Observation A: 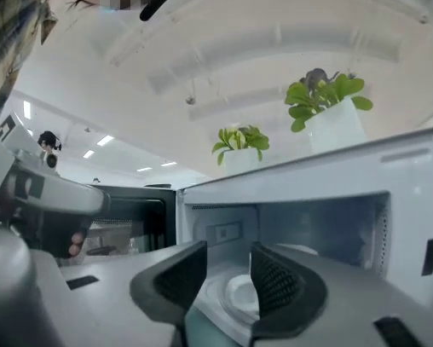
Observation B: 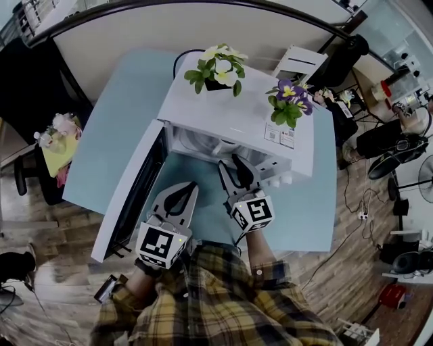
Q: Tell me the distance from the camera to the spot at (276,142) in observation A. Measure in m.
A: 4.64
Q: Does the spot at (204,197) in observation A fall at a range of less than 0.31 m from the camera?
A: yes
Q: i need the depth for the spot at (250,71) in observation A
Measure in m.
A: 2.28
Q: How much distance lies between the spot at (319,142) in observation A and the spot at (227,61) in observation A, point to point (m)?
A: 2.92
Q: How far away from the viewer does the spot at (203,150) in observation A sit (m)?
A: 4.61
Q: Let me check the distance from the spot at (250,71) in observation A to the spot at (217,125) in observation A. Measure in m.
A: 1.99
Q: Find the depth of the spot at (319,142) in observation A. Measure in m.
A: 0.12
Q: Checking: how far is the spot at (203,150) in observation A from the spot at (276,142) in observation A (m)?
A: 2.85
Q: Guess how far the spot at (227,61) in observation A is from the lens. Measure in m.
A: 2.07
